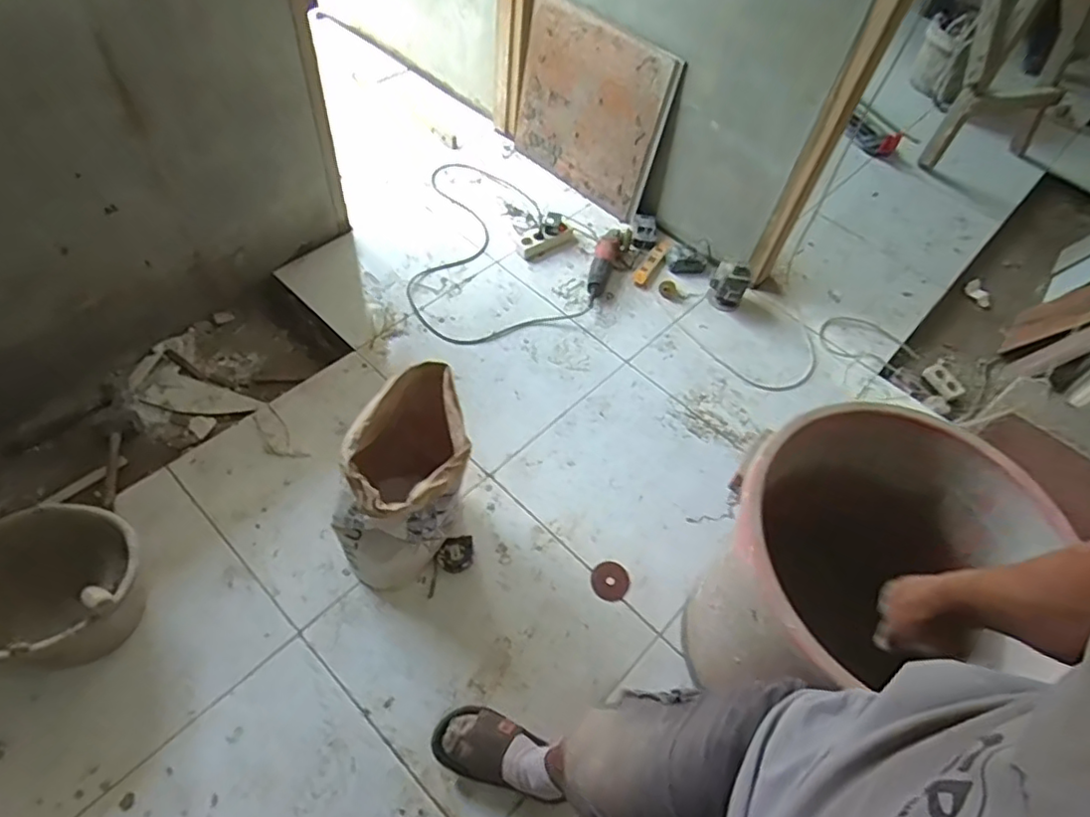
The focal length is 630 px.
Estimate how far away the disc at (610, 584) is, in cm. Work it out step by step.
Edge pixels: (610, 560), (610, 602)
Actual span ≈ 8.8 cm
Apparent span = 602 - 560 = 42 px
Depth = focal length · actual span / apparent span = 630 · 8.8 / 42 = 132.0 cm
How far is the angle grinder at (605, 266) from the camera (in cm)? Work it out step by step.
Edge pixels: (627, 228), (589, 300)
Actual span ≈ 23.8 cm
Apparent span = √((627 - 589)² + (300 - 228)²) = 81 px
Depth = focal length · actual span / apparent span = 630 · 23.8 / 81 = 185.1 cm
